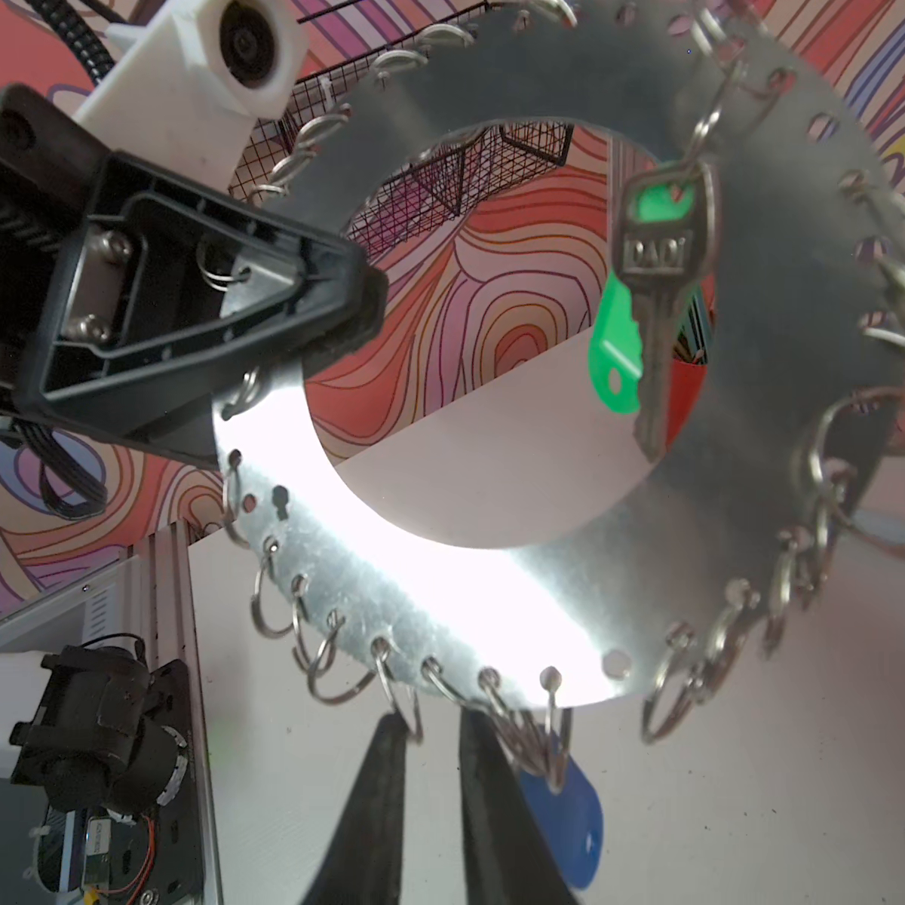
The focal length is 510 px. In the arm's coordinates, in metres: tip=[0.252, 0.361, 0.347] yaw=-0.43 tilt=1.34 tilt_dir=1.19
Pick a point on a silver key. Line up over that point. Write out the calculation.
Silver key: pixel (658, 259)
Spot straight below the gripper: below the image
Gap right in the image ~ 0.059 m
Gap up in the image ~ 0.056 m
Image right, in the arm's axes = (cos(yaw), sin(yaw)) = (cos(-0.43), sin(-0.43)) = (0.909, -0.417)
Image up, in the arm's axes = (-sin(yaw), cos(yaw)) = (0.417, 0.909)
Move = gap right * image right + gap up * image up = 0.059 * (0.909, -0.417) + 0.056 * (0.417, 0.909) = (0.077, 0.026) m
Goal = tip + move = (0.252, 0.361) + (0.077, 0.026) = (0.329, 0.387) m
Length of the move = sqrt(0.077**2 + 0.026**2) = 0.081 m
Already lined up (within 0.02 m)? 0.081 >= 0.02, so no
